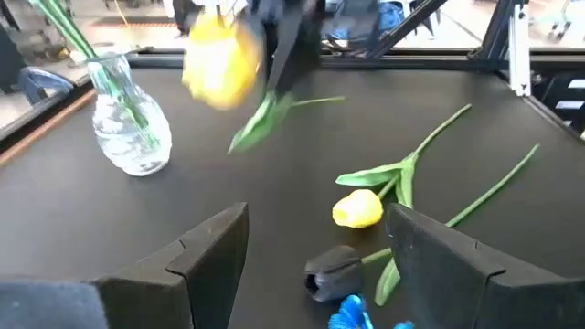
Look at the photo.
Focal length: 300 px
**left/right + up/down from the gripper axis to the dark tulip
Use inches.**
right: 0.7 inches, down: 3.2 inches

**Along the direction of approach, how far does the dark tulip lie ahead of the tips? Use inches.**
roughly 2.9 inches

